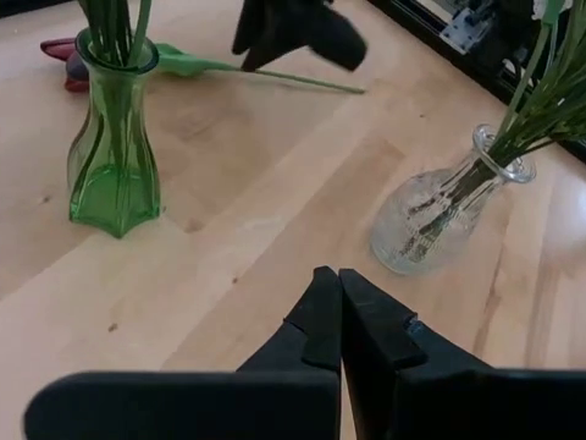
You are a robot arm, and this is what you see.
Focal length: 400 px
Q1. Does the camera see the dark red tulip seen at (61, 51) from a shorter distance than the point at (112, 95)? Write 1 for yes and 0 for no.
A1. 0

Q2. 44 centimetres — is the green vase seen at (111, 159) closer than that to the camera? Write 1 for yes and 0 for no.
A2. 1

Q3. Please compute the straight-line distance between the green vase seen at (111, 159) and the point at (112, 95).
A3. 50 millimetres

